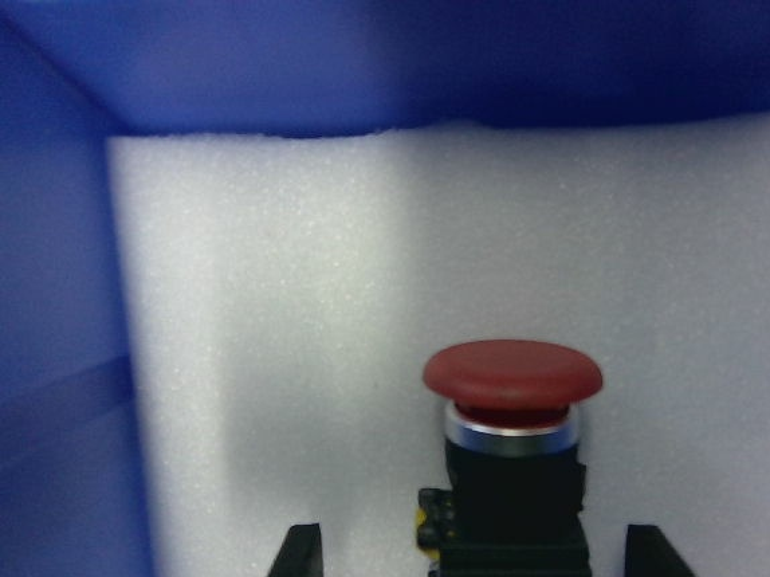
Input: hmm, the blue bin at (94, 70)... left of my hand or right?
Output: left
